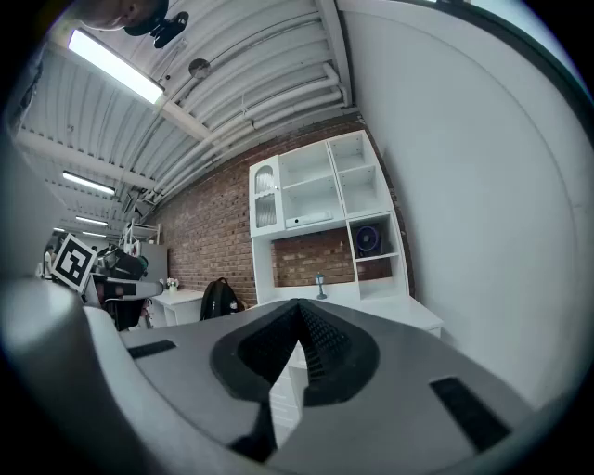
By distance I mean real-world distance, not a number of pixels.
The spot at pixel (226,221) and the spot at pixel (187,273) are 1.1 m apart.
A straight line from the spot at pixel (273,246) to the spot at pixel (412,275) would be 1.3 m long.
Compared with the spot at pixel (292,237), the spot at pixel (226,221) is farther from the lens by 0.3 m.
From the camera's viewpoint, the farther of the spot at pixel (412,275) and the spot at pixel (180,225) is the spot at pixel (180,225).
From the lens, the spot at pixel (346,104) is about 1.2 m away.
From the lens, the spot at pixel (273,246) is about 1.4 m away.
